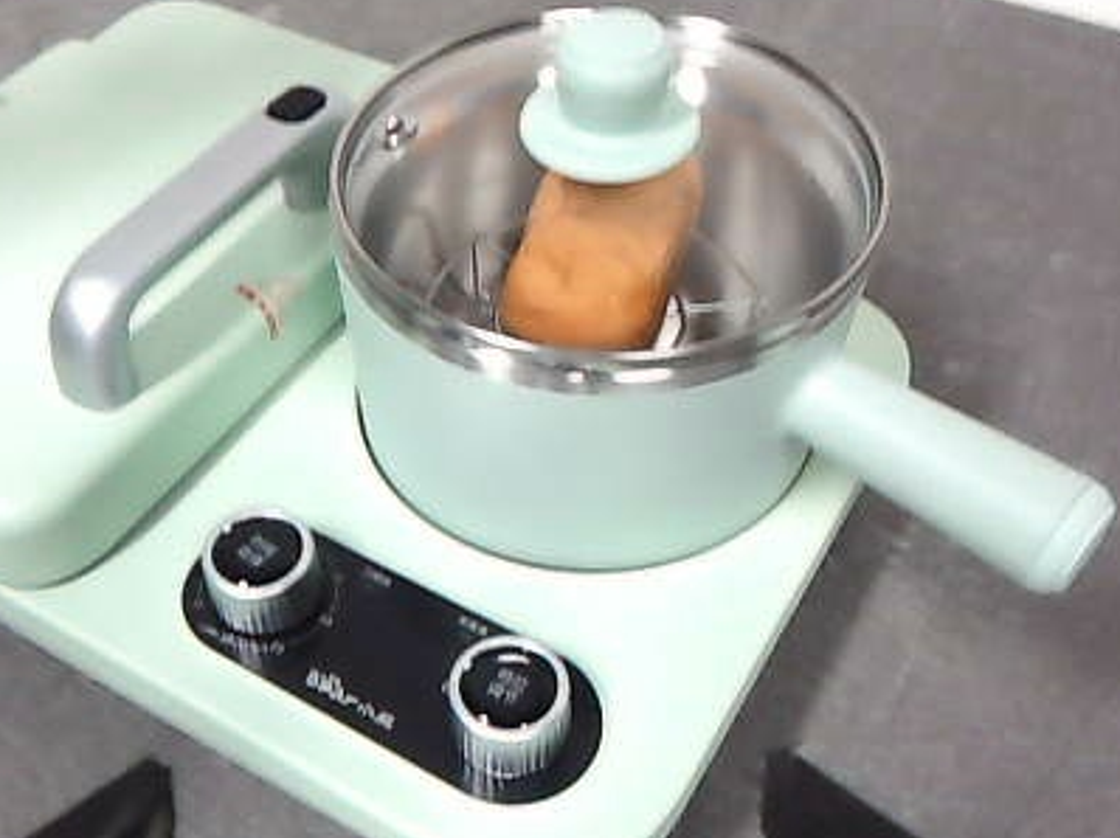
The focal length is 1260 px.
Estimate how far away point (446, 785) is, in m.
0.338
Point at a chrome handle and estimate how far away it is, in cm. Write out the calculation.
Location: (277, 144)
Edge pixels: (57, 378), (333, 94)
Size in pixels = sqrt((333 - 57)**2 + (378 - 94)**2) = 396 px
Real size ~ 13.1 cm
Depth = focal length * real size / size in pixels = 1260 * 13.1 / 396 = 41.7 cm
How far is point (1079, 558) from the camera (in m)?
0.312
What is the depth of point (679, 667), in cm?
36.1
